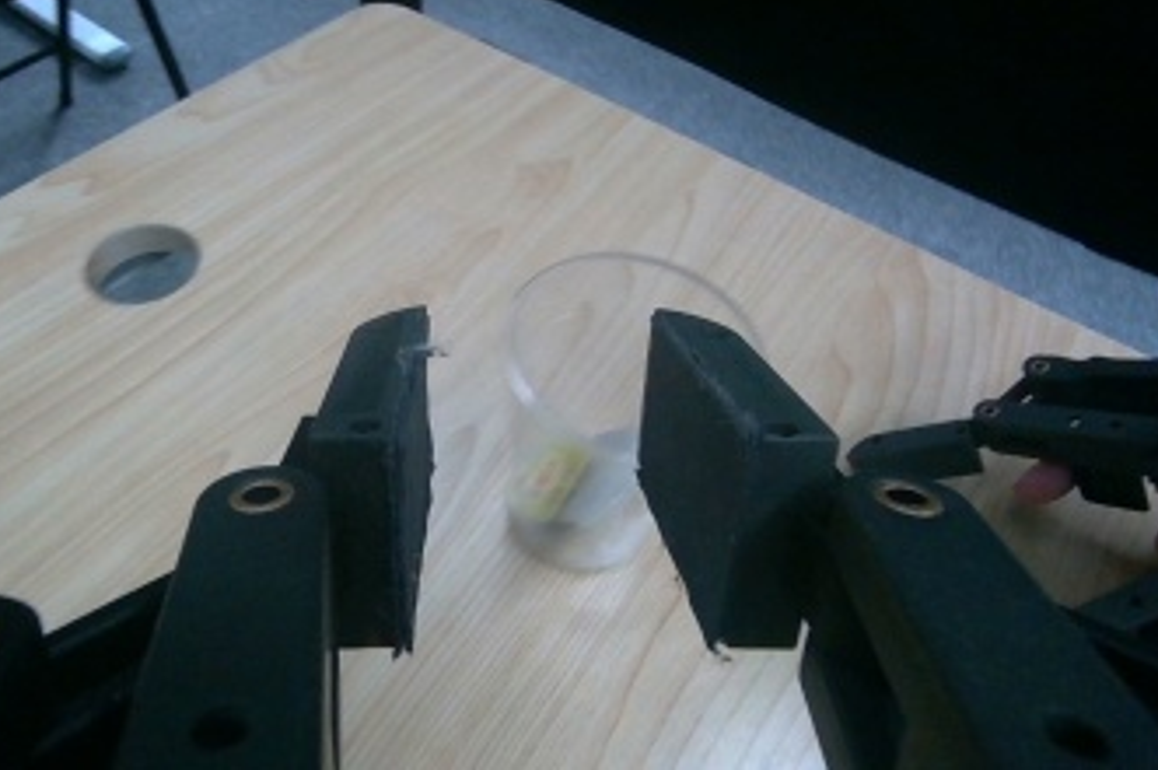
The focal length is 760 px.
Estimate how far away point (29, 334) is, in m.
0.311
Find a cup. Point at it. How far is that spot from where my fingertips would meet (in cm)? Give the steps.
Where the fingertips would meet: at (533, 401), depth ~ 11.4 cm
Cup: at (585, 306), depth ~ 23.3 cm
Forward = object depth - fingertip depth = 23.3 - 11.4 = 11.9 cm
Right of the fingertips ~ 2.6 cm
Down from the fingertips ~ -2.1 cm
Straight-line distance = sqrt(forward**2 + right**2 + down**2) = sqrt(11.9**2 + 2.6**2 + (-2.1)**2) = 12.4 cm
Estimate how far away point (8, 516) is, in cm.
26.3
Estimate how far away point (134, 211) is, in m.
0.359
